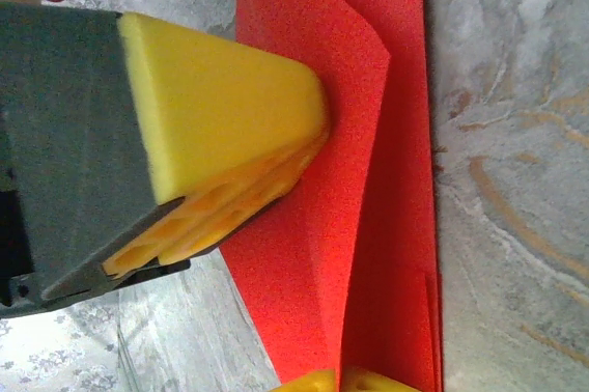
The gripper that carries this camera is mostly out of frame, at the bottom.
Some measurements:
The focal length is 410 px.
Q1. Do the fingers need to come up or go down in the wrist cam's view to aim at the slim red paper plane?
A1. up

Q2. How much more forward travel do the fingers need to be level with the slim red paper plane? A rough figure will do.
A2. ~0.02 m

